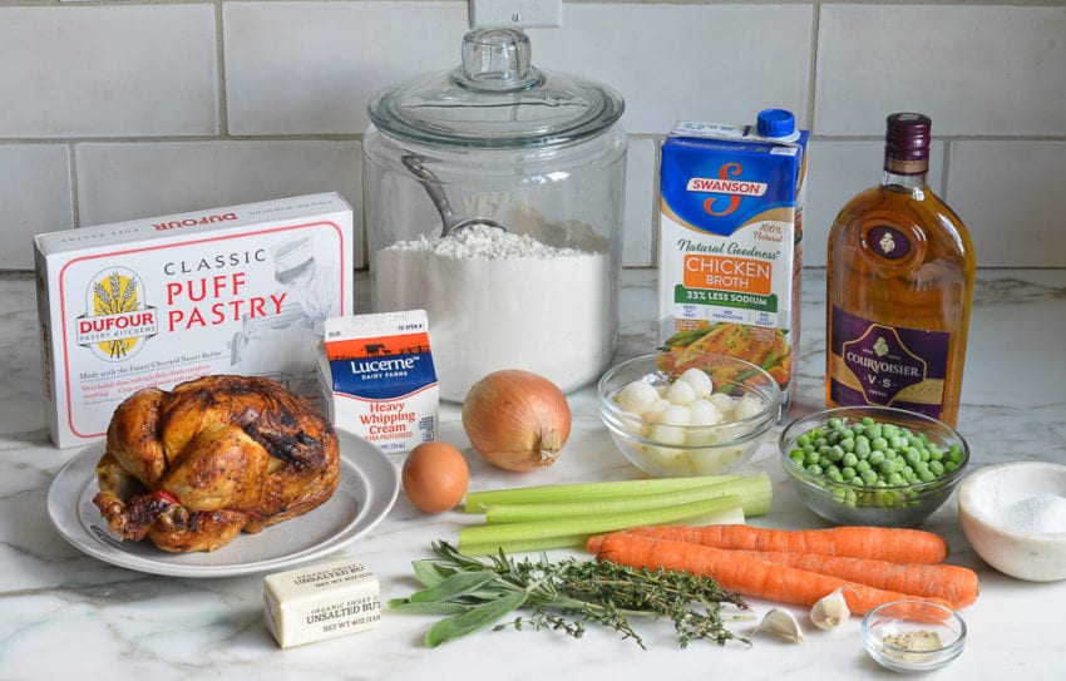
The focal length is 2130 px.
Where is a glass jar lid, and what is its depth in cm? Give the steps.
Location: (496, 99)
Endpoints: (368, 104), (621, 99)
Span in the image = √((621 - 368)² + (104 - 99)²) = 253 px
Real span ≈ 18.3 cm
Depth = focal length · real span / span in the image = 2130 · 18.3 / 253 = 154.1 cm
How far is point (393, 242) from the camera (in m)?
1.58
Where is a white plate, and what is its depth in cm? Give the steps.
Location: (246, 551)
Endpoints: (55, 528), (391, 506)
Span in the image = √((391 - 55)² + (528 - 506)²) = 337 px
Real span ≈ 21.8 cm
Depth = focal length · real span / span in the image = 2130 · 21.8 / 337 = 137.8 cm
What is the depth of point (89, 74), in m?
1.68
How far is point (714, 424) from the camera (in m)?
1.46
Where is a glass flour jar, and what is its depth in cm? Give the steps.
Location: (514, 207)
Endpoints: (469, 34), (524, 368)
Span in the image = √((524 - 469)² + (368 - 34)²) = 338 px
Real span ≈ 24.5 cm
Depth = focal length · real span / span in the image = 2130 · 24.5 / 338 = 154.4 cm
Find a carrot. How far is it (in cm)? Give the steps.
Location: (743, 572)
Endpoints: (590, 542), (948, 605)
Span in the image = √((948 - 590)² + (605 - 542)²) = 364 px
Real span ≈ 22.8 cm
Depth = focal length · real span / span in the image = 2130 · 22.8 / 364 = 133.4 cm
